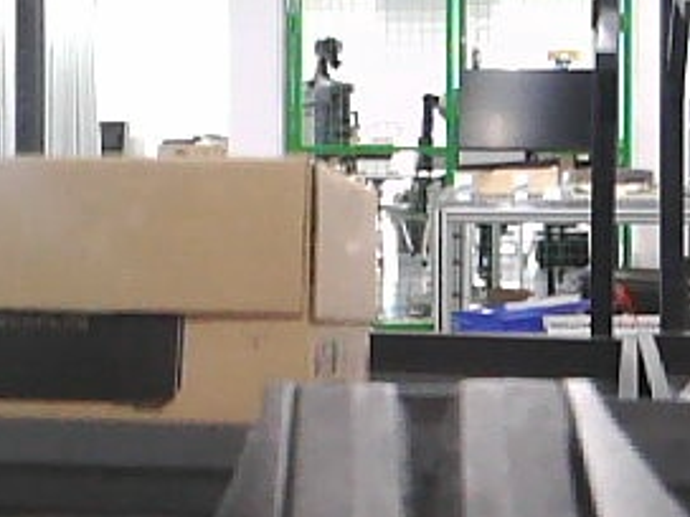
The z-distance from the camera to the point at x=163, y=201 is 103.7 centimetres.
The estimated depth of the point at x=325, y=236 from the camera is 104.9 centimetres.
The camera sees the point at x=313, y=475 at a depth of 9.7 centimetres.
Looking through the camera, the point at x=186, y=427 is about 101.3 centimetres away.
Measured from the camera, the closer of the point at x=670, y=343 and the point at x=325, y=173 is the point at x=325, y=173.
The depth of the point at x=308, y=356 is 102.8 centimetres.
